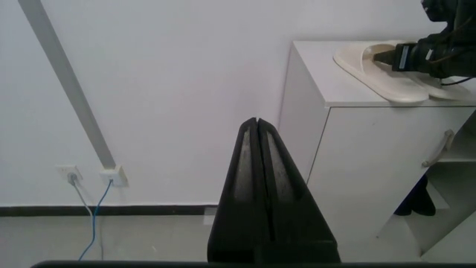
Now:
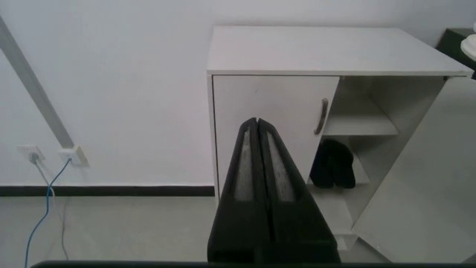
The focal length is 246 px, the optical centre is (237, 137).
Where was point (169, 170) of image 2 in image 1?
[215, 189]
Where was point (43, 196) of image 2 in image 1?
[81, 216]
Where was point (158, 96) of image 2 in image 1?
[215, 115]
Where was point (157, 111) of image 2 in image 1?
[212, 130]
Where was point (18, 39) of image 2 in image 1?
[71, 57]
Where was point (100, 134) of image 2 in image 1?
[146, 154]
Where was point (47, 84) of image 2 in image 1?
[96, 104]
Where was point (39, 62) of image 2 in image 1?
[89, 81]
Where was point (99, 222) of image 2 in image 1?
[139, 244]
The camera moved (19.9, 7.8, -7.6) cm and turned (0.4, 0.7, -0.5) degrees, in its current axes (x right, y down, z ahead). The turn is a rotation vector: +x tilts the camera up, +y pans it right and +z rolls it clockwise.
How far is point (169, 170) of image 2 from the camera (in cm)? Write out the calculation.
Same point in image 1: (215, 189)
Lens distortion: small
With the camera's turn undone = (215, 189) rotated by (-0.4, -0.7, 0.5) degrees = (211, 191)
Disparity in x = 211 - 169 = 42 px
Pixels from centre = 211 - 237 = -26 px
Depth = (focal length * move right - pixels from centre * move ahead) / disparity = (246 * 19.9 - (-26) * (-7.6)) / 42 = (4895.4 - 197.6) / 42 = 4697.8 / 42 = 111.9 cm
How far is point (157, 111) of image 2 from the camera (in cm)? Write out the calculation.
Same point in image 1: (212, 130)
Lens distortion: small
With the camera's turn undone = (212, 130) rotated by (-0.4, -0.7, 0.5) degrees = (209, 131)
Disparity in x = 209 - 157 = 52 px
Pixels from centre = 209 - 237 = -28 px
Depth = (focal length * move right - pixels from centre * move ahead) / disparity = (246 * 19.9 - (-28) * (-7.6)) / 52 = (4895.4 - 212.8) / 52 = 4682.6 / 52 = 90.1 cm
